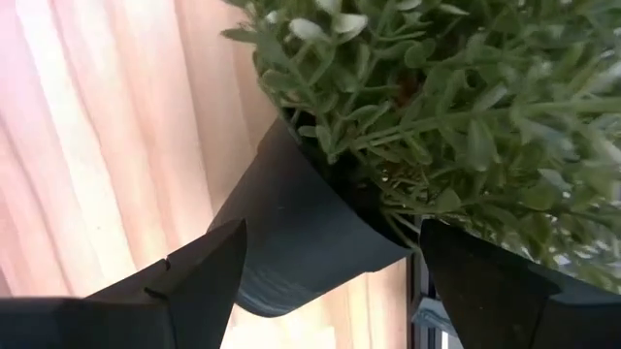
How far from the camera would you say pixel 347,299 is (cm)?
24.6 cm

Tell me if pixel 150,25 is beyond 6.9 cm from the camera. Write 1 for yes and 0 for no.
1

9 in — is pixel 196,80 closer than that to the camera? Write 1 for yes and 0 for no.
1

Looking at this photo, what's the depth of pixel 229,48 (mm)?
180 mm

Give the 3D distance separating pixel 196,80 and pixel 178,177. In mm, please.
58 mm

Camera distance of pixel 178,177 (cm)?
18.9 cm

